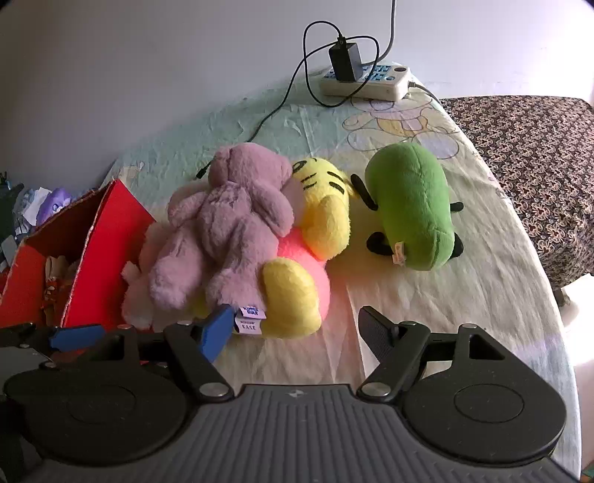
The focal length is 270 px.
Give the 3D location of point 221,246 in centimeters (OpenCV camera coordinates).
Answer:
(-5.3, 0.5, 19.0)

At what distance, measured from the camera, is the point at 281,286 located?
17.7 centimetres

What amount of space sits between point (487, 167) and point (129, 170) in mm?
691

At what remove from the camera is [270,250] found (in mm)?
187

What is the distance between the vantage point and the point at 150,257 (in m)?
0.239

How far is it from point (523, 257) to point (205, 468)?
294 mm

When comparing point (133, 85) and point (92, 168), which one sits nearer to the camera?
point (133, 85)

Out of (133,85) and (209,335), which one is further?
(133,85)

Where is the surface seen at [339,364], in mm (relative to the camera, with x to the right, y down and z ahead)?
(36, 104, 213)

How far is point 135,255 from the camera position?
266mm

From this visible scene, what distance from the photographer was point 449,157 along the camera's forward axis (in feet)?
1.001

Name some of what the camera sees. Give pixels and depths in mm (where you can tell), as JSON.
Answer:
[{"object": "green plush", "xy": [412, 204], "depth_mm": 211}, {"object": "red cardboard box", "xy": [108, 253], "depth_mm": 226}, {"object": "patterned brown blanket", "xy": [538, 156]}, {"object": "white power strip", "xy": [387, 91], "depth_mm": 395}, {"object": "purple bear", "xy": [222, 226], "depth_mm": 190}, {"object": "pale pink plush", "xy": [139, 293], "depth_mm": 216}]

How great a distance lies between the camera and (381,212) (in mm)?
240

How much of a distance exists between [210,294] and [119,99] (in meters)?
0.643

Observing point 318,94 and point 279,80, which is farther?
point 279,80

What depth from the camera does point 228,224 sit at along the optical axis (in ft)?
0.624

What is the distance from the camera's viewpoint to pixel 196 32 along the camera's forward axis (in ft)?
1.410

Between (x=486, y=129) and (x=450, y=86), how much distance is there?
6.21 inches
